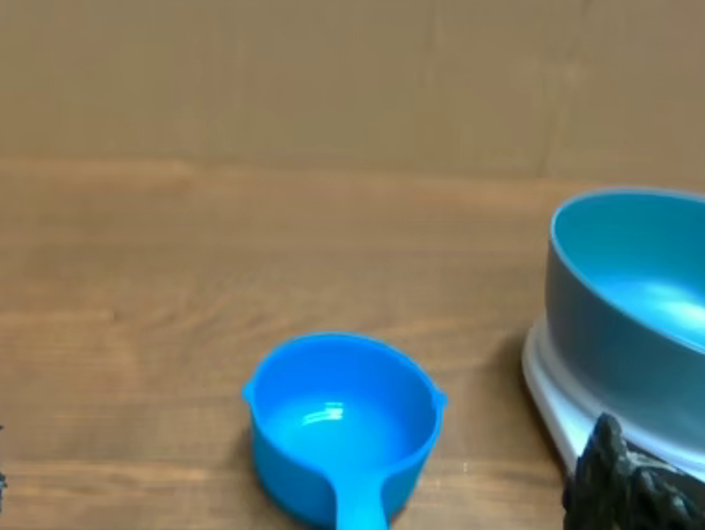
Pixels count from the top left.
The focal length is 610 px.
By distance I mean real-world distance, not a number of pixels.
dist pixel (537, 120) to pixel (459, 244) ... 206 millimeters
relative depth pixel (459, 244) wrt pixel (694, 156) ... -176 millimeters
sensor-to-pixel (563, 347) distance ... 319 millimeters
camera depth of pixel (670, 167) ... 691 millimeters
